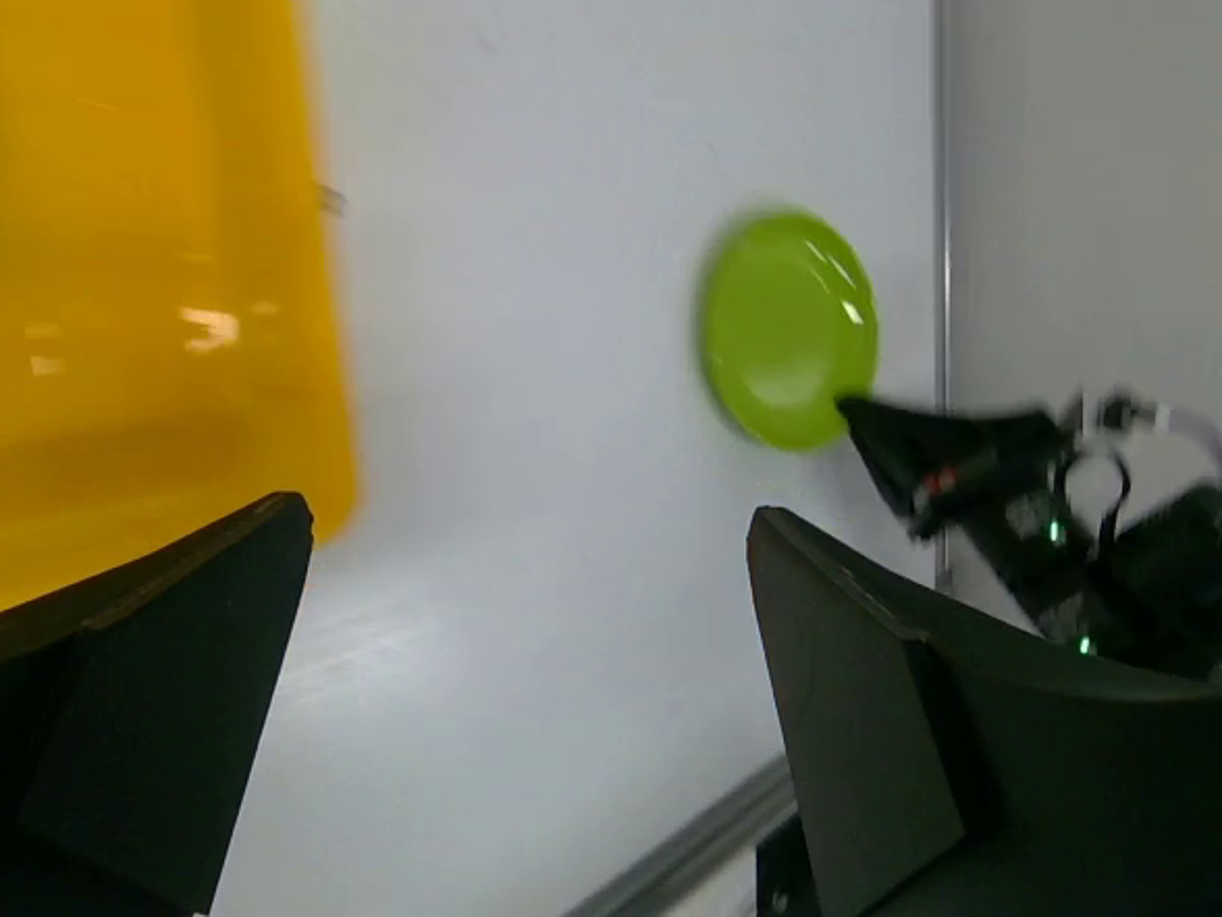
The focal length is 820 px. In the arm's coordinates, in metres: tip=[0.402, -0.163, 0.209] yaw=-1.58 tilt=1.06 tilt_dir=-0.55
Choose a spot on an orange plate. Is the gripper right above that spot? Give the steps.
Orange plate: at (115, 371)
Spot straight below the gripper: (181, 454)
Error right in the picture ~ -0.021 m
Error up in the picture ~ 0.030 m
Picture right, in the arm's axes = (cos(yaw), sin(yaw)) = (cos(-1.58), sin(-1.58)) = (-0.009, -1.000)
Picture up, in the arm's axes = (-sin(yaw), cos(yaw)) = (1.000, -0.009)
Move = error right * picture right + error up * picture up = -0.021 * (-0.009, -1.000) + 0.030 * (1.000, -0.009) = (0.030, 0.021) m
Goal = tip + move = (0.402, -0.163) + (0.030, 0.021) = (0.432, -0.142) m
Length of the move = sqrt(0.030**2 + 0.021**2) = 0.037 m
Lined up (within 0.02 m)? 0.037 >= 0.02, so no
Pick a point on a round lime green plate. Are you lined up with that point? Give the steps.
Round lime green plate: at (790, 304)
Spot straight below the gripper: (181, 454)
Error right in the picture ~ 0.360 m
Error up in the picture ~ 0.079 m
Picture right, in the arm's axes = (cos(yaw), sin(yaw)) = (cos(-1.58), sin(-1.58)) = (-0.009, -1.000)
Picture up, in the arm's axes = (-sin(yaw), cos(yaw)) = (1.000, -0.009)
Move = error right * picture right + error up * picture up = 0.360 * (-0.009, -1.000) + 0.079 * (1.000, -0.009) = (0.076, -0.361) m
Goal = tip + move = (0.402, -0.163) + (0.076, -0.361) = (0.478, -0.524) m
Length of the move = sqrt(0.076**2 + (-0.361)**2) = 0.369 m
Lined up (within 0.02 m)? 0.369 >= 0.02, so no
